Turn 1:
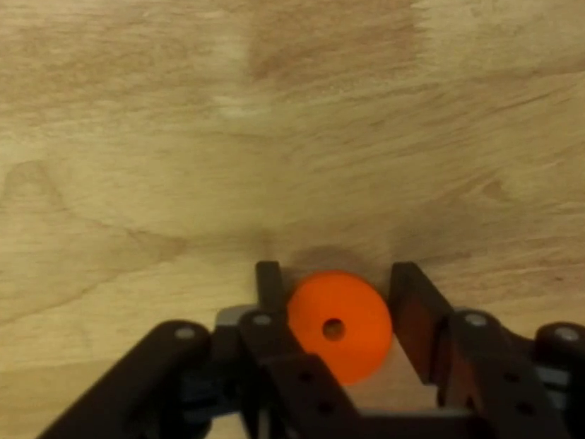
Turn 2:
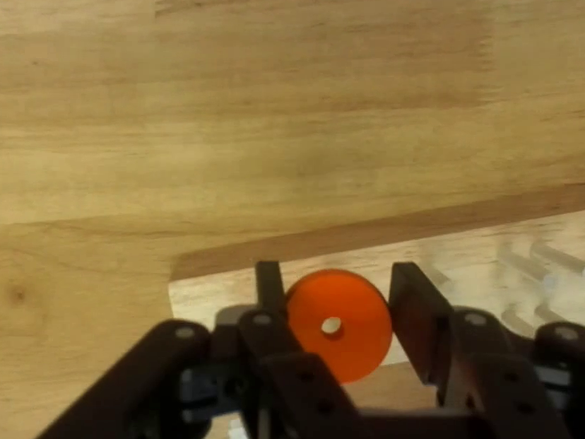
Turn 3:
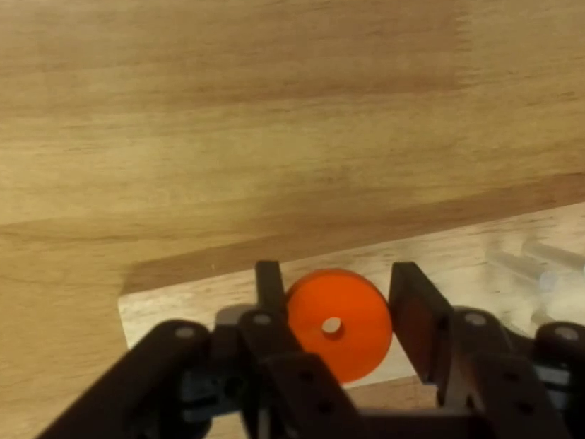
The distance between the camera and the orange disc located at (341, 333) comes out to 17.3 cm.
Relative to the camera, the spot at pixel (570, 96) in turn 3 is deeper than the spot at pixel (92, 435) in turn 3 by 12.8 cm.
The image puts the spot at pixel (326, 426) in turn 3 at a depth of 8.3 cm.
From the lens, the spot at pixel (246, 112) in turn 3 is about 19.6 cm away.
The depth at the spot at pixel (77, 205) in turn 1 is 17.3 cm.
